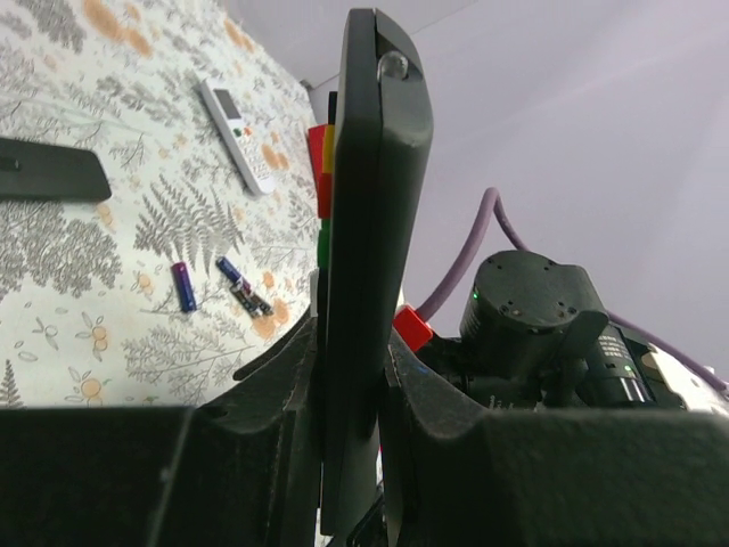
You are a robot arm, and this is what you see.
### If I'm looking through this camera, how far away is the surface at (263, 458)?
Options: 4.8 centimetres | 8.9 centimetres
4.8 centimetres

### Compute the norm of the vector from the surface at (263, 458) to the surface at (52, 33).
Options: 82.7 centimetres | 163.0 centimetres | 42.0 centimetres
42.0 centimetres

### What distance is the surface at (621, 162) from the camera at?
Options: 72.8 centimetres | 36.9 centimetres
72.8 centimetres

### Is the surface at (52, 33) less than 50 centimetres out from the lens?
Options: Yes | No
Yes

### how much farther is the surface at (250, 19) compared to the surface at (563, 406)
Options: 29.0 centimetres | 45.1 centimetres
45.1 centimetres

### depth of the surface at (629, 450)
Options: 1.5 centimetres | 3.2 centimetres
3.2 centimetres

